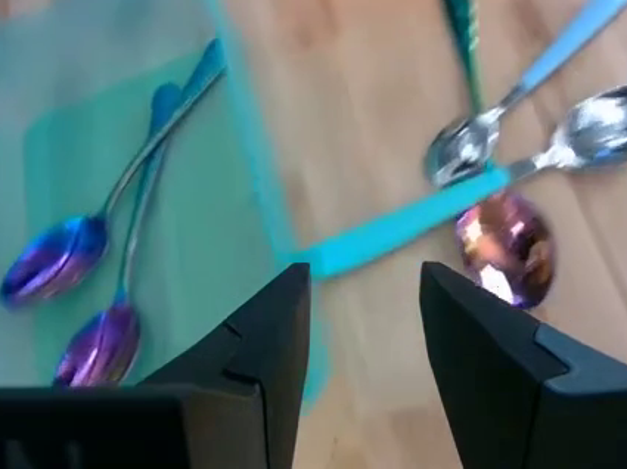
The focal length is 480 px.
| forward fingertip travel left to the teal handle near column 607, row 3 | 7.0 inches |
| gripper centering move for the teal handle near column 607, row 3 | Right by 5.3 inches; up by 2.7 inches |
| the silver spoon near column 620, row 121 vertical alignment error from the gripper axis, hand camera | Up by 0.6 inches |
| TCP approach offset of the silver spoon near column 620, row 121 | 5.0 inches |
| the silver spoon near column 620, row 121 lateral displacement relative to the gripper | Right by 4.8 inches |
| the iridescent purple spoon near column 62, row 254 side relative to gripper (left/right) | Left |
| gripper advance to level with the iridescent purple spoon near column 62, row 254 | 5.7 inches |
